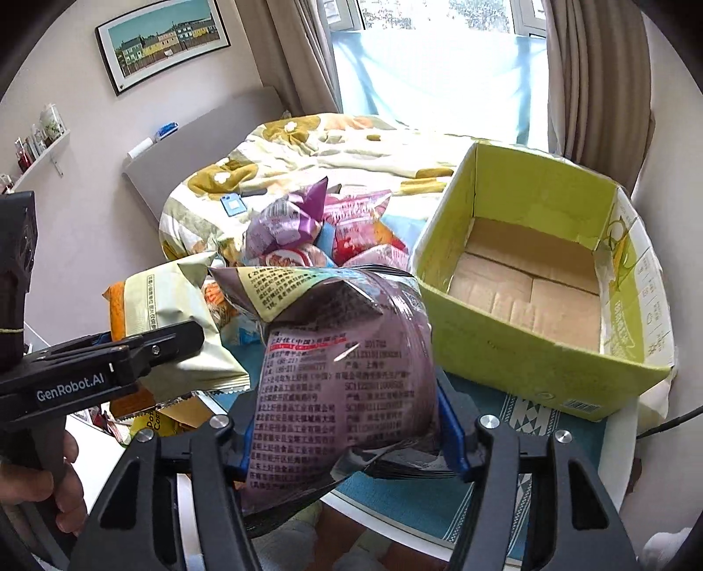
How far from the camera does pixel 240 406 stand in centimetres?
8.3

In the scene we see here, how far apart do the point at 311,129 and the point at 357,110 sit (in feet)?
1.608

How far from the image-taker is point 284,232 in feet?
0.978

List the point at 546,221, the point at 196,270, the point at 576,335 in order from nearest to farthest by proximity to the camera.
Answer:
the point at 196,270, the point at 576,335, the point at 546,221

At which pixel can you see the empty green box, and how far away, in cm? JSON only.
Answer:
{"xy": [541, 316], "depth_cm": 25.8}

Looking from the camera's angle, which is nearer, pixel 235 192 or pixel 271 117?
pixel 235 192

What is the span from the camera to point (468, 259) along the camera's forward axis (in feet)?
1.096

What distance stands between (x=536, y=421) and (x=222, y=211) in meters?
1.093

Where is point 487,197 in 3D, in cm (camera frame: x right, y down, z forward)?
(21.1, -15.8, 35.9)

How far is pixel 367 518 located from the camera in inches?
7.22

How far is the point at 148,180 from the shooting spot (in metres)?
0.890

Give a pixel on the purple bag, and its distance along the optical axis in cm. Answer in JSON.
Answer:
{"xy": [343, 365], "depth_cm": 8.2}

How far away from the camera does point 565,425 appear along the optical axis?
183 millimetres

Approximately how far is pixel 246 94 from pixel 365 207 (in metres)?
1.501

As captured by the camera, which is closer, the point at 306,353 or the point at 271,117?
the point at 306,353

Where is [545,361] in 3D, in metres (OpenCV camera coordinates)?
(0.138, 0.044, 0.152)

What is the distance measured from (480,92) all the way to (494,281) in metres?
1.337

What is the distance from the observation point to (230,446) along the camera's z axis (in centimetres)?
6.8

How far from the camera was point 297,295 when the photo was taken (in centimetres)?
9.4
